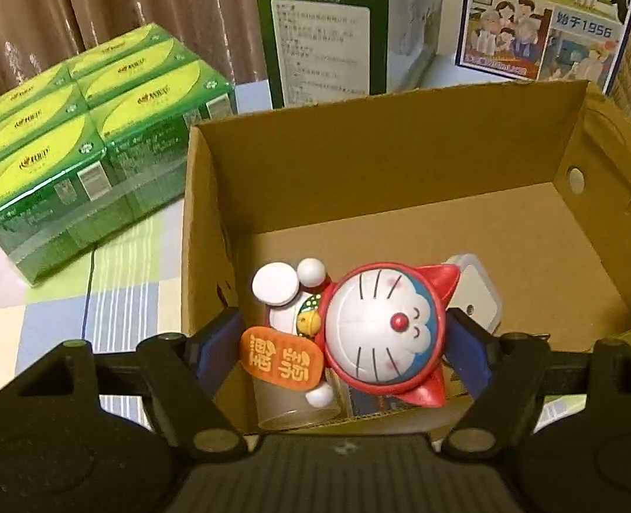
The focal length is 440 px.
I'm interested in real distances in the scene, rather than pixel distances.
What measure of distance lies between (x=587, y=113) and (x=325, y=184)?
237 mm

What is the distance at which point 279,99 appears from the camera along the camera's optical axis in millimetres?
425

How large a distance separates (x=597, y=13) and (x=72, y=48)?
1.36m

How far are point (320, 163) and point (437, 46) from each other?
0.38 metres

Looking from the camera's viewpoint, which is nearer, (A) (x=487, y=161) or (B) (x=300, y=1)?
(B) (x=300, y=1)

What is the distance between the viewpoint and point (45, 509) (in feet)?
0.14

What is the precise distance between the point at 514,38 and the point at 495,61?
0.148 feet

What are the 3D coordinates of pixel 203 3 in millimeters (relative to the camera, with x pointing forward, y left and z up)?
(1126, 350, 745)

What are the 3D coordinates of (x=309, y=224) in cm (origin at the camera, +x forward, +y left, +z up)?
(38.8, 0.6, 2.8)

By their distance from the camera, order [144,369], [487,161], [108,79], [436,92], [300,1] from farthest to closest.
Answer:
[108,79] → [487,161] → [300,1] → [436,92] → [144,369]

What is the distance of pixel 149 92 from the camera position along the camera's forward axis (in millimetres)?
377

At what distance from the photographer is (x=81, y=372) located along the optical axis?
0.08 metres

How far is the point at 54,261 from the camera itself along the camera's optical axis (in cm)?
36.3

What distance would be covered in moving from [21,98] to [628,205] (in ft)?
2.07

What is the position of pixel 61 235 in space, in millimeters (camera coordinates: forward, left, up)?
(350, 231, 13)

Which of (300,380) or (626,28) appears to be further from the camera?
(626,28)

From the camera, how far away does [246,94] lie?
1.706 feet

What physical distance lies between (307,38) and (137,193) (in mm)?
209

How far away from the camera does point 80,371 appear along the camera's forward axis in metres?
0.08

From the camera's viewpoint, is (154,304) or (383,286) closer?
(383,286)

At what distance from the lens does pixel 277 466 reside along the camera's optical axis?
59mm

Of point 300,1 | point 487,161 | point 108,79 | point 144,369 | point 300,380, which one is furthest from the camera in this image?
point 108,79

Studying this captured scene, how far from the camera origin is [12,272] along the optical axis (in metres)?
0.38
